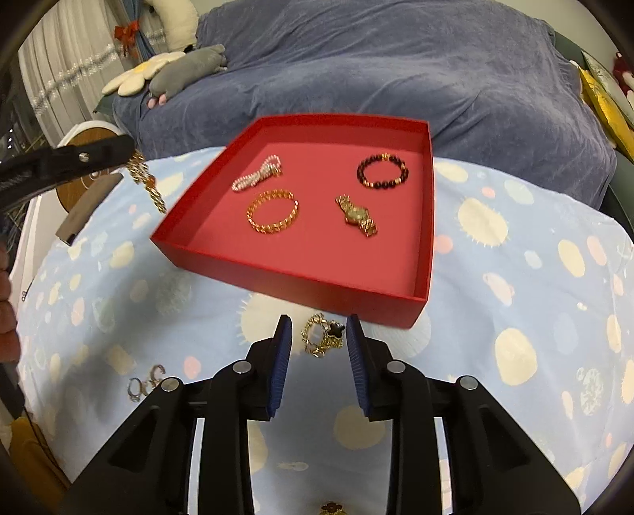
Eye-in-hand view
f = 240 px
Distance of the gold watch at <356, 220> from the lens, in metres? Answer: 0.220
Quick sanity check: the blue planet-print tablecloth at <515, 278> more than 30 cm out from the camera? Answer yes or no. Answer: no
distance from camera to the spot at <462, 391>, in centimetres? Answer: 6.0
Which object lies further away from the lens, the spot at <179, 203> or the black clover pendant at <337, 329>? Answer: spot at <179, 203>
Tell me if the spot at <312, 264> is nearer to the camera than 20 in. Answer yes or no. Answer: yes
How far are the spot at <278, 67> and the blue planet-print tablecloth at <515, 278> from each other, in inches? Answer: 41.5
